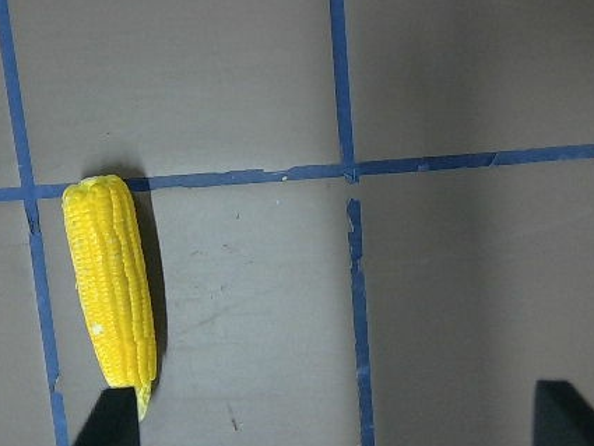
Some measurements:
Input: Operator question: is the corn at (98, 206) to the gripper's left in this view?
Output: Yes.
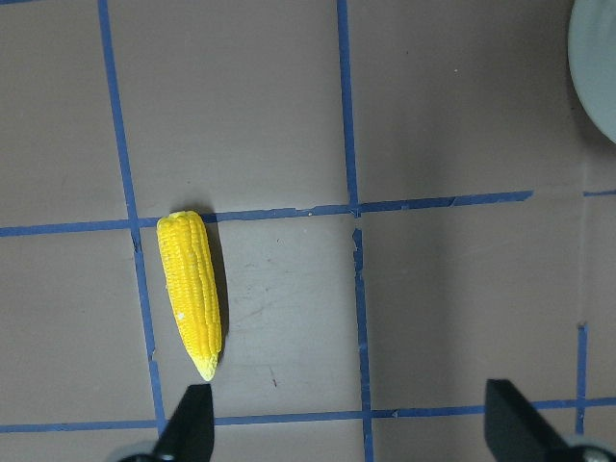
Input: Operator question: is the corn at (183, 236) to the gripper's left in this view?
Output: Yes.
